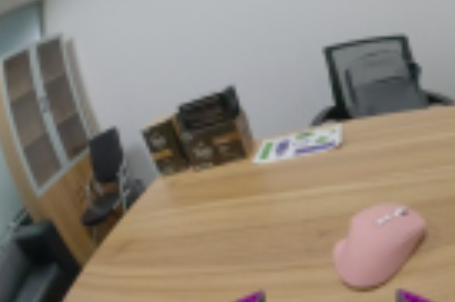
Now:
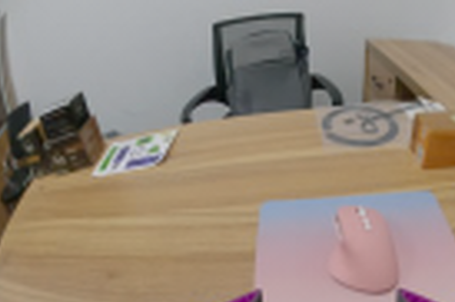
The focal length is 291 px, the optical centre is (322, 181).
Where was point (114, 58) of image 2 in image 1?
[214, 86]
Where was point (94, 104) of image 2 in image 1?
hidden
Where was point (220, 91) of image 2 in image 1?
[340, 110]
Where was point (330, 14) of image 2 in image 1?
[423, 38]
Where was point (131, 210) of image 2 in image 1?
[324, 182]
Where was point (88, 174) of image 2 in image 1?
[244, 163]
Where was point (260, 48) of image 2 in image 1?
[376, 67]
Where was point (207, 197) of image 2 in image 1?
[407, 164]
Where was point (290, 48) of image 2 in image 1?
[404, 66]
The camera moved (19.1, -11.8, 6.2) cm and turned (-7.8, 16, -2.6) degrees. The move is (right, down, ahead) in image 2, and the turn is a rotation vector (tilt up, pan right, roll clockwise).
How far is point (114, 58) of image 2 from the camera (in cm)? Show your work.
Same point in image 1: (214, 86)
Lens distortion: too large to triangulate
Depth ≈ 138.2 cm
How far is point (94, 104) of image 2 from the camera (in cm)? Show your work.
Same point in image 1: hidden, so can't triangulate
Depth ≈ 152.3 cm
